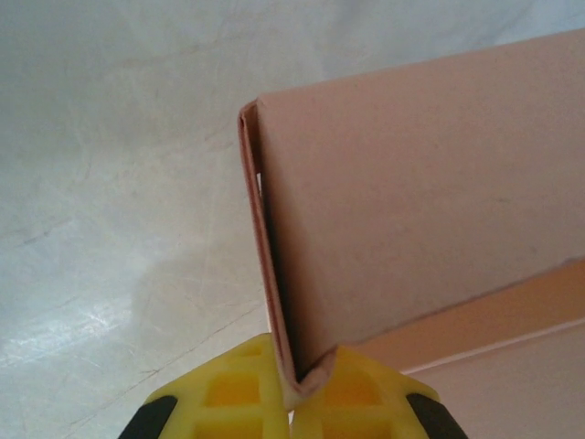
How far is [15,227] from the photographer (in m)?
0.116

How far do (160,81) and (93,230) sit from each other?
58mm

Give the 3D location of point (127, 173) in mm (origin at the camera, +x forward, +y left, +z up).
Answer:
(129, 57, 17)

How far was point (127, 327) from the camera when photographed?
149 millimetres

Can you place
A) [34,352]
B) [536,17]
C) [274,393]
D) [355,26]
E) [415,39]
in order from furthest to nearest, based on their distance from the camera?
1. [536,17]
2. [415,39]
3. [355,26]
4. [34,352]
5. [274,393]

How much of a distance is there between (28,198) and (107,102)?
40 mm

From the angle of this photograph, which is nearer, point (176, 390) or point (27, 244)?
point (176, 390)

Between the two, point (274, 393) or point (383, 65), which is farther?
point (383, 65)

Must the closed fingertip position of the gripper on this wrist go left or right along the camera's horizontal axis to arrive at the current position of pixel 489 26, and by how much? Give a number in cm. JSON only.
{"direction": "right", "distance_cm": 11.5}

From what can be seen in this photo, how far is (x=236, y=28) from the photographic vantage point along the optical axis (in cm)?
13.2

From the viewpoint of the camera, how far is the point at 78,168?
12.0 centimetres

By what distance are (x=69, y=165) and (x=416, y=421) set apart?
12.2cm

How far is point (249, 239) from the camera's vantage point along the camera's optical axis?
16.6 cm

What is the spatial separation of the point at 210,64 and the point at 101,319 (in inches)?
4.23

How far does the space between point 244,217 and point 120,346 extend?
0.247 feet

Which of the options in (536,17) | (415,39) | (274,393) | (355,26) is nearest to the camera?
(274,393)

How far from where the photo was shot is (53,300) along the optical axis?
13.0 centimetres

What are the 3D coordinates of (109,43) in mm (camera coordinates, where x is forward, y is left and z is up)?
(113, 57, 56)

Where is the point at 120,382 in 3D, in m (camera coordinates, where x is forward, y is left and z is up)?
(0.155, 0.073, -0.071)

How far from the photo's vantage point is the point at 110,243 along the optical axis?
13.4 cm

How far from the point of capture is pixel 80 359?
0.142 m

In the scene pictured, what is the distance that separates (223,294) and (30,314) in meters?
0.074

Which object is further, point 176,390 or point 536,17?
point 536,17

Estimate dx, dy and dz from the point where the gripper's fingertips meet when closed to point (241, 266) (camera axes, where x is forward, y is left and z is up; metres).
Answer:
(0.076, 0.022, 0.014)

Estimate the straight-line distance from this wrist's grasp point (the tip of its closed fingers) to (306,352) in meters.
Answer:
0.012

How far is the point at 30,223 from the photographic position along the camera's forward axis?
0.118 m

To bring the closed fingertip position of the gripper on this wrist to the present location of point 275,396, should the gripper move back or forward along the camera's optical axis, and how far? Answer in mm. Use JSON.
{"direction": "back", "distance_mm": 30}
